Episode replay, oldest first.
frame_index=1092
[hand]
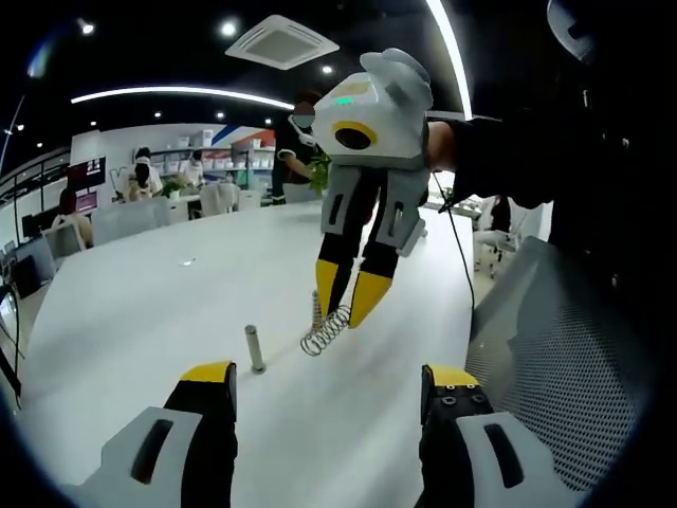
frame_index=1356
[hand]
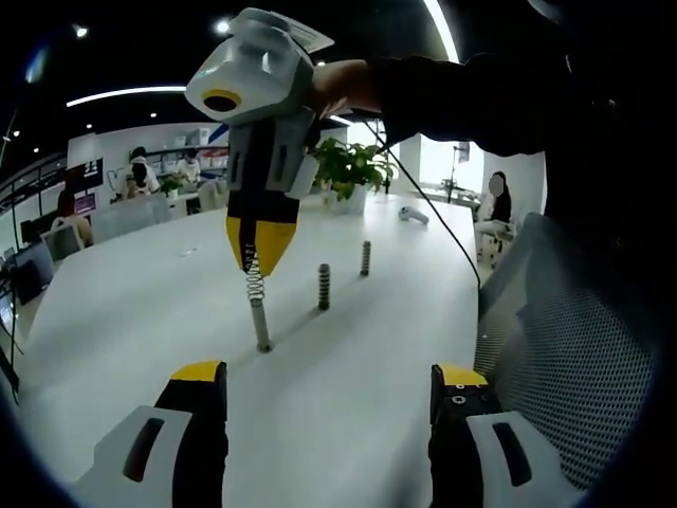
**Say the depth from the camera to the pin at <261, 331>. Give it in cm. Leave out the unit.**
19.8

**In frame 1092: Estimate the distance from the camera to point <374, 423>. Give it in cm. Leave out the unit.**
15.8

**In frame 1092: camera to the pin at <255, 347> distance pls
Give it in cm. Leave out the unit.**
19.7

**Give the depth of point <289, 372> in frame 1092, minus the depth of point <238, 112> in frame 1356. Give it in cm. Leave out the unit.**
9.0

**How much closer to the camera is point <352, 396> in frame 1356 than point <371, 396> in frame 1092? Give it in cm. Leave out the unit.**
2.8

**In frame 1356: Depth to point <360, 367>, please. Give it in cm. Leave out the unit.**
19.1

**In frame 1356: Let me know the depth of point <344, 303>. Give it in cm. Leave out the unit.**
29.5

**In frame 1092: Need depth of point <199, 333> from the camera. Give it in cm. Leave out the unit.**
25.0

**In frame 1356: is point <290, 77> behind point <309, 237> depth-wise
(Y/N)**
N.

